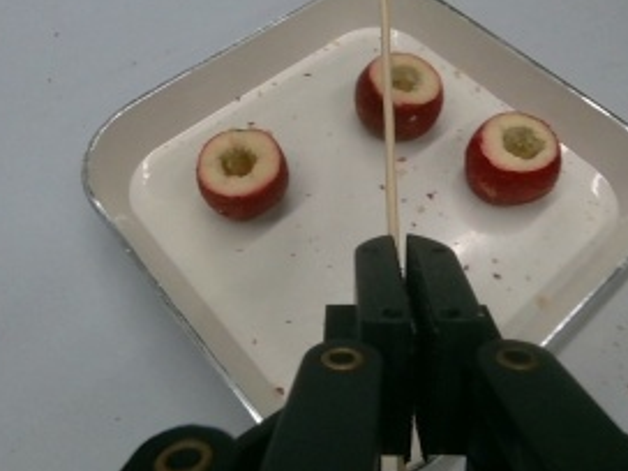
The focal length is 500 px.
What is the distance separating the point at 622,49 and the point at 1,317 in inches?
10.12

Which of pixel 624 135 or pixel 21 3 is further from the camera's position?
pixel 21 3

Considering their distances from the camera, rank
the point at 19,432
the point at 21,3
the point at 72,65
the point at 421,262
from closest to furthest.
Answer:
1. the point at 421,262
2. the point at 19,432
3. the point at 72,65
4. the point at 21,3

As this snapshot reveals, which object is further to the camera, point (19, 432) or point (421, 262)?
point (19, 432)

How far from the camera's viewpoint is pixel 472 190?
17.2cm

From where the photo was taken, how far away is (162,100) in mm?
184

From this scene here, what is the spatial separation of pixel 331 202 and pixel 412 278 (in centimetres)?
8.6

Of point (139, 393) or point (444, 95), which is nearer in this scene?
point (139, 393)

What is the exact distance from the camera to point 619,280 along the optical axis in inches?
6.11

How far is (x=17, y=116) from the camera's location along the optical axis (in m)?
0.21

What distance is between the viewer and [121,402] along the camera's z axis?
147 mm

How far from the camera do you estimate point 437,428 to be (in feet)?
0.24

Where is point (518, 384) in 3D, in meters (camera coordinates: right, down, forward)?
(0.026, 0.019, 0.062)

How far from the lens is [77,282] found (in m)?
0.17

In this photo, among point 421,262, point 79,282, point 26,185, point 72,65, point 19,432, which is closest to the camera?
point 421,262

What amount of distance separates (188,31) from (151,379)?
0.500ft

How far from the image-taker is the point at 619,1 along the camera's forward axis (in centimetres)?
22.2

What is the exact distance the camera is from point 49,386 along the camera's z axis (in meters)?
0.15

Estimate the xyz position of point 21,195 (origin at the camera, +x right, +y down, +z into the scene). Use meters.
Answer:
(-0.104, -0.014, 0.187)

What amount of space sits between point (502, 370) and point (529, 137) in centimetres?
11.7

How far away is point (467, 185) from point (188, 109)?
4.17 inches

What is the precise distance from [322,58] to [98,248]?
0.11m

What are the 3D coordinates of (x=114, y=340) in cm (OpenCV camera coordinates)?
(-6.1, 3.2, 15.7)
